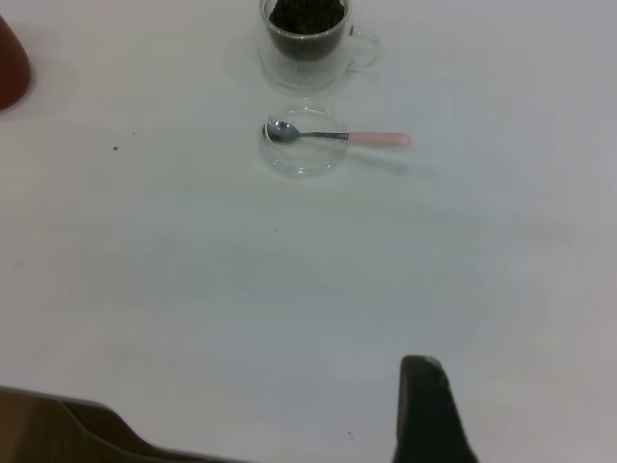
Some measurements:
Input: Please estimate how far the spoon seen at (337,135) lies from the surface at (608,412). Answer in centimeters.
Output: 32.9 centimeters.
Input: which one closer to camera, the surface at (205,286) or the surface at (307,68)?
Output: The surface at (205,286).
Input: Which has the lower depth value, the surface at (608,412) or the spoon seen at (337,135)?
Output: The surface at (608,412).
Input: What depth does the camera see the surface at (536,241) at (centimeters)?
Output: 51.7 centimeters.
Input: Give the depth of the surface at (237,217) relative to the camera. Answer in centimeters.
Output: 53.0 centimeters.
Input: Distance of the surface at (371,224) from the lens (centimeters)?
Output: 52.6 centimeters.
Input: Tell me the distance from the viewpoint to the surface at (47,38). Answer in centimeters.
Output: 63.4 centimeters.
